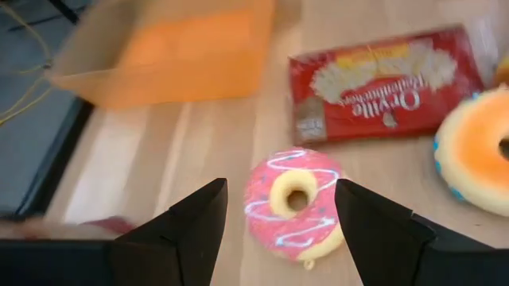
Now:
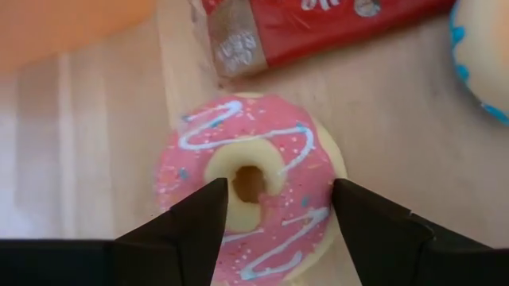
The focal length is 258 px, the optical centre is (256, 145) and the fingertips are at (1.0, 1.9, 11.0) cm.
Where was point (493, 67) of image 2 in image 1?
[452, 166]
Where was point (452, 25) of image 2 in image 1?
[433, 141]
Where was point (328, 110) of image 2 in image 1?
[357, 174]
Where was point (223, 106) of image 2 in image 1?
[296, 151]
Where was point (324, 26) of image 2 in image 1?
[364, 126]
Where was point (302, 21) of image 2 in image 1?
[352, 120]
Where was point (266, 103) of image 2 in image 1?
[319, 154]
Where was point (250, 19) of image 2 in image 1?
[322, 111]
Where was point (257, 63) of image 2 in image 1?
[321, 136]
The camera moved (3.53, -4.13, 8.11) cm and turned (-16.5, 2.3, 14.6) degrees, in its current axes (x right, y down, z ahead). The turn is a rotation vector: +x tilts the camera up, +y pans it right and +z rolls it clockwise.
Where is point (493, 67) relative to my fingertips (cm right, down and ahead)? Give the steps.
Same point in image 1: (452, 166)
Lens distortion: small
Corrected for the turn = (452, 166) rotated by (16.5, -2.3, -14.6) degrees = (434, 42)
Parallax in x = 434 - 493 = -59 px
Pixels from centre = 434 - 256 = 178 px
Depth = (focal length * move right - pixels from centre * move ahead) / parallax = (258 * 3.53 - 178 * 8.11) / (-59) = (910.74 - 1443.58) / (-59) = -532.84 / (-59) = 9.0 cm
Right of the camera = (x - centre x) * depth / focal length = (493 - 256) * 9.0 / 258 = 8.3 cm
Down from the camera = (y - centre y) * depth / focal length = (67 - 145) * 9.0 / 258 = -2.7 cm
From the fingertips = (right, down, depth) - fingertips = (8.3, -2.7, 9.0) - (1.0, 1.9, 11.0) = (7.3, -4.6, -2.0) cm
Between the fingers? no
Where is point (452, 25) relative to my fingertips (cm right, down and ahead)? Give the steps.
Same point in image 1: (433, 141)
Lens distortion: small
Corrected for the turn = (433, 141) rotated by (16.5, -2.3, -14.6) degrees = (414, 20)
Parallax in x = 414 - 452 = -38 px
Pixels from centre = 414 - 256 = 158 px
Depth = (focal length * move right - pixels from centre * move ahead) / parallax = (258 * 3.53 - 158 * 8.11) / (-38) = (910.74 - 1281.38) / (-38) = -370.64 / (-38) = 9.8 cm
Right of the camera = (x - centre x) * depth / focal length = (452 - 256) * 9.8 / 258 = 7.4 cm
Down from the camera = (y - centre y) * depth / focal length = (25 - 145) * 9.8 / 258 = -4.6 cm
From the fingertips = (right, down, depth) - fingertips = (7.4, -4.6, 9.8) - (1.0, 1.9, 11.0) = (6.4, -6.5, -1.2) cm
Between the fingers? no
